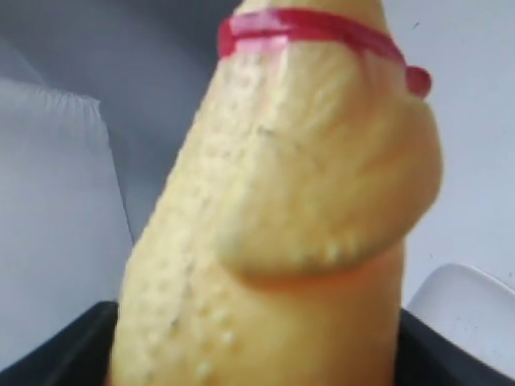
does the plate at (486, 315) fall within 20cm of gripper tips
no

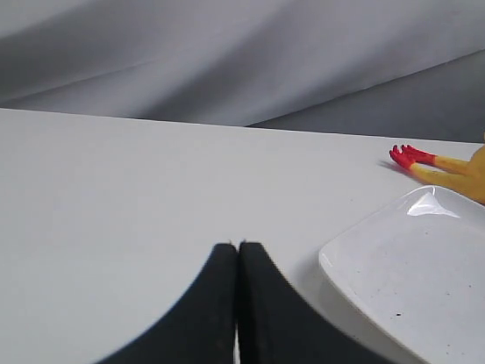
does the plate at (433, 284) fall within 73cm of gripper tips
yes

